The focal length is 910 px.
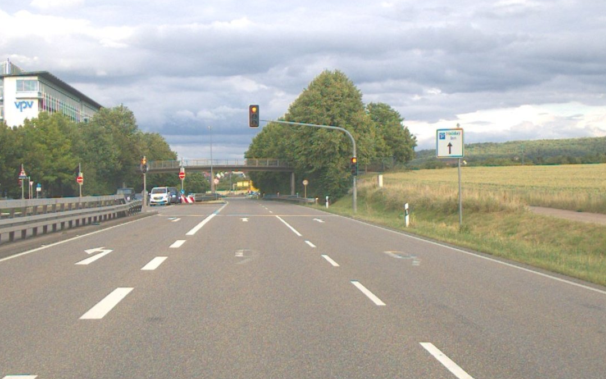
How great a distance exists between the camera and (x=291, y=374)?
7.41m

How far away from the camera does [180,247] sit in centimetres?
2318

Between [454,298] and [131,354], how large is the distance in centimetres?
584

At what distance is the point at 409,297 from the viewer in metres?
12.8

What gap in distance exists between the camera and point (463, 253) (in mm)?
21645

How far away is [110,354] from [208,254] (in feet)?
40.1

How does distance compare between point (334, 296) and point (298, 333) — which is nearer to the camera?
point (298, 333)

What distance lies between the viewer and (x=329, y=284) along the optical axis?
14.3 metres

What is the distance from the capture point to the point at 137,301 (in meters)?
12.0

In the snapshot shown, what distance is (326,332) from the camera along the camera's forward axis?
9632mm

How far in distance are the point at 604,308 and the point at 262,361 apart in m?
5.79

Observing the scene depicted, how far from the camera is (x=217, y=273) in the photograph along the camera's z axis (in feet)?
52.3

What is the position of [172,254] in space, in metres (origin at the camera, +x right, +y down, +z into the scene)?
(-2.95, 1.40, 20.29)

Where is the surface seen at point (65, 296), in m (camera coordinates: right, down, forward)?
(-3.31, 1.43, 12.55)

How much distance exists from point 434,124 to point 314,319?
2265 centimetres

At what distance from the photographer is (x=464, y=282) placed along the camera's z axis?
14828 mm

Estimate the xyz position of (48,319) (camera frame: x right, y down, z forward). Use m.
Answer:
(-2.97, 1.44, 10.45)

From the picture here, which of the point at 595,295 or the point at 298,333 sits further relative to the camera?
the point at 595,295

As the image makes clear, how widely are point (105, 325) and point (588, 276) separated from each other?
954cm

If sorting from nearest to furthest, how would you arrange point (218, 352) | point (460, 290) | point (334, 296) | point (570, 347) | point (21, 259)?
point (218, 352)
point (570, 347)
point (334, 296)
point (460, 290)
point (21, 259)

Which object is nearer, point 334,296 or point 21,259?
point 334,296

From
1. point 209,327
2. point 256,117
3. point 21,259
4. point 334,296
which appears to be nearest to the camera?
point 209,327

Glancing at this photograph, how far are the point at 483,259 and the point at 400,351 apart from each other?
11716 mm
